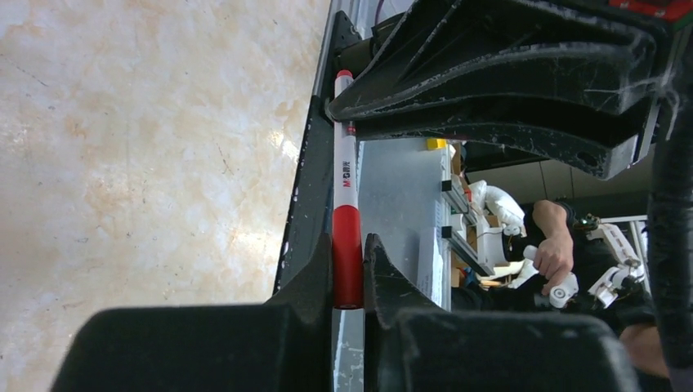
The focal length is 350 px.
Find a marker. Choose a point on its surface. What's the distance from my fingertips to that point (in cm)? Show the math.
Where the fingertips would meet: at (352, 242), depth ≈ 14.9 cm
Marker: at (347, 252), depth ≈ 12.6 cm
Ahead = object depth - fingertip depth = 12.6 - 14.9 = -2.3 cm
Right of the fingertips ≈ -0.2 cm
Down from the fingertips ≈ 0.1 cm
Straight-line distance = √(ahead² + right² + down²) = √((-2.3)² + (-0.2)² + 0.1²) = 2.3 cm
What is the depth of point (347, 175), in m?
0.151
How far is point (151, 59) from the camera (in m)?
0.276
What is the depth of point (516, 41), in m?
0.132
